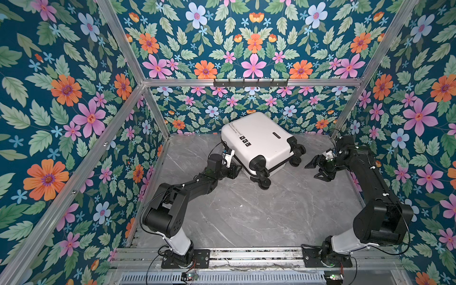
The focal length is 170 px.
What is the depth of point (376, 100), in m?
0.88
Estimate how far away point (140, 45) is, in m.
0.81
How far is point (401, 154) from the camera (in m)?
0.75
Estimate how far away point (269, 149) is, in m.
0.89
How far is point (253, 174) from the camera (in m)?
0.88
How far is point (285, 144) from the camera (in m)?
0.90
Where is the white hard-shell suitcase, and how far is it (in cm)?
(257, 142), 90.1 cm
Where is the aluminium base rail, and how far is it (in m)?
(127, 258), 0.765 m
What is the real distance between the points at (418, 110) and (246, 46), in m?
0.75
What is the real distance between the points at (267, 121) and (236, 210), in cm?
52.4
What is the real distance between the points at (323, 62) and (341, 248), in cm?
83.7
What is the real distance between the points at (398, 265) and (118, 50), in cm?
155.9
